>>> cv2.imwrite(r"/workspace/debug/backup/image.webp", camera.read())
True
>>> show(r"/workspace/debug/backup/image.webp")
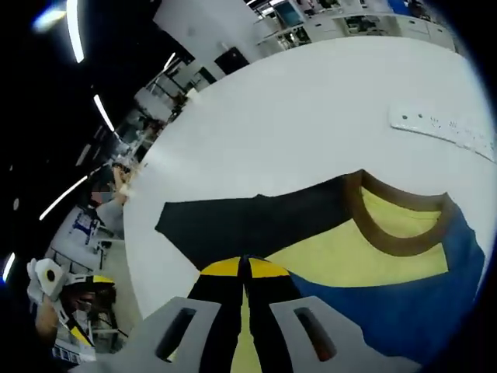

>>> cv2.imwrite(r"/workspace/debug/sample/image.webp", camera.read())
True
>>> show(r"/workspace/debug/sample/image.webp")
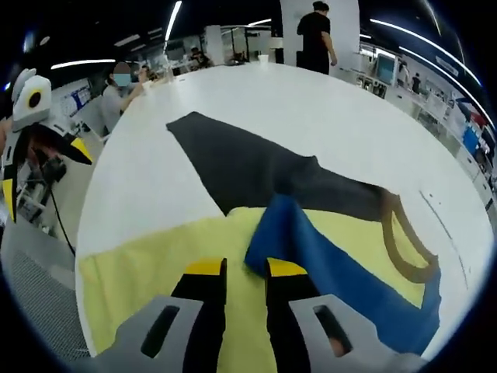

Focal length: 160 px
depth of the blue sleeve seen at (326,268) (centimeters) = 13
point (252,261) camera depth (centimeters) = 14
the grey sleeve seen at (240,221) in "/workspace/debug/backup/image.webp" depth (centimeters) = 24
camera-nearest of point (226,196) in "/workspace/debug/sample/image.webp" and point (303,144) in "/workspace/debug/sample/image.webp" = point (226,196) in "/workspace/debug/sample/image.webp"
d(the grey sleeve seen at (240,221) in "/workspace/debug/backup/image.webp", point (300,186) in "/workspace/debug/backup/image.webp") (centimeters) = 10
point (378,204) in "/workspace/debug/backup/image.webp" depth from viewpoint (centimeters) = 13
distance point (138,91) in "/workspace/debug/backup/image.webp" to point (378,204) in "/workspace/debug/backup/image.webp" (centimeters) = 620
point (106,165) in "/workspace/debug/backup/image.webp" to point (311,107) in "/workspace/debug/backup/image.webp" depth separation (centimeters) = 356
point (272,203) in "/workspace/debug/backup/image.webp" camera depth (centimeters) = 22
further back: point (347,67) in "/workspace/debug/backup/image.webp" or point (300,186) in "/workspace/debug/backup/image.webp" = point (347,67) in "/workspace/debug/backup/image.webp"
